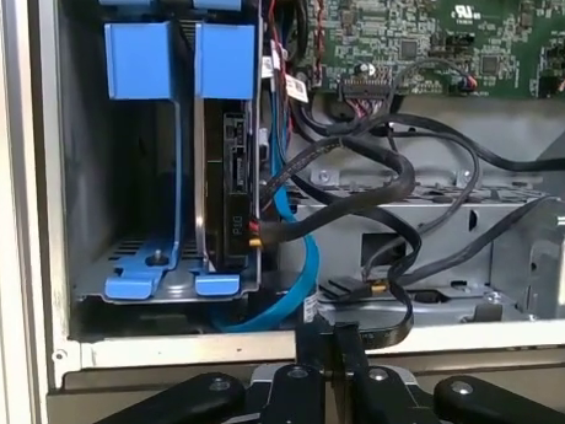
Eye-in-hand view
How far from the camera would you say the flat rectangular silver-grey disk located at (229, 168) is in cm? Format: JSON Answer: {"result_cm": 18.3}
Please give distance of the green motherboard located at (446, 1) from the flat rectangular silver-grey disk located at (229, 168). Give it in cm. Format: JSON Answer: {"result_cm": 22.1}
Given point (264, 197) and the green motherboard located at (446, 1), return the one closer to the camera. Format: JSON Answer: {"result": "point (264, 197)"}
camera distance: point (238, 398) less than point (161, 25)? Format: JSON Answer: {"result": true}
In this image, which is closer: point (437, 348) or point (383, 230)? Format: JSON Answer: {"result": "point (437, 348)"}
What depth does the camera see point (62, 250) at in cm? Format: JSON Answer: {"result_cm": 16.6}
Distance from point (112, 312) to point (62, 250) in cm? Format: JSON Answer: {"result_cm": 3.1}
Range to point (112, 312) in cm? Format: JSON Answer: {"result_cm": 18.0}
